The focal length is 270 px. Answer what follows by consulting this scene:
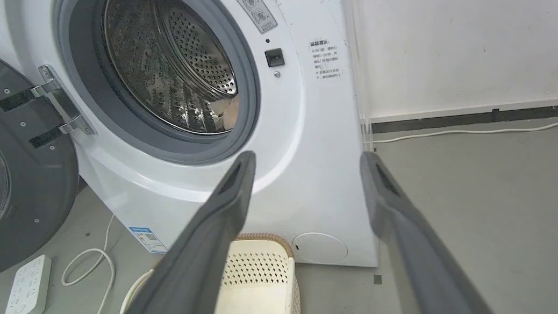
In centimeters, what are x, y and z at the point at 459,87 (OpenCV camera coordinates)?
(56.6, -21.7, 77.0)

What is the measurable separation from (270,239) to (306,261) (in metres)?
0.12

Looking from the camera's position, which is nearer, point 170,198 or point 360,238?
point 360,238

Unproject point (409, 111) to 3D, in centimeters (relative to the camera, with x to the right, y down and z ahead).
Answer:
(44.7, -15.7, 86.8)

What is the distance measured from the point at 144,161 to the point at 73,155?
12.5 cm

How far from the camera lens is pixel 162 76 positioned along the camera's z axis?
54.8cm

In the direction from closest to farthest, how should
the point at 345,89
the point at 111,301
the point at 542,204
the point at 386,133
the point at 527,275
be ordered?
the point at 345,89, the point at 527,275, the point at 542,204, the point at 111,301, the point at 386,133

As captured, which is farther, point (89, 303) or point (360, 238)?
point (89, 303)

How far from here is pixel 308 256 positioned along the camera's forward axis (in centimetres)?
57.8

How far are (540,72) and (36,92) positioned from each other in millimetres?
1200

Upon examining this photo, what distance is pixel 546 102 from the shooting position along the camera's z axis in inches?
27.82

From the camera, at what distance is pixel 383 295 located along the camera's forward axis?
0.53 meters

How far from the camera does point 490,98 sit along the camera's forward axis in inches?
29.92

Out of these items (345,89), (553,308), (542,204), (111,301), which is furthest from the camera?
(111,301)

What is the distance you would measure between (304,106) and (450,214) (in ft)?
1.69

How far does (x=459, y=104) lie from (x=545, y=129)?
25.6 cm

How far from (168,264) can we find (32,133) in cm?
56.5

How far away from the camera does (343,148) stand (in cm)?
37.5

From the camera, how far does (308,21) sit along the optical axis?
28.3 centimetres

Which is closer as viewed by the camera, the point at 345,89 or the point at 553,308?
the point at 345,89

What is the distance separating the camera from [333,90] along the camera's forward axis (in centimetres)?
32.5

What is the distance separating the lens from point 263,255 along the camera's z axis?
0.56 metres

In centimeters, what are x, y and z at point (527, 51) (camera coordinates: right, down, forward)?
(70.0, -29.7, 65.5)
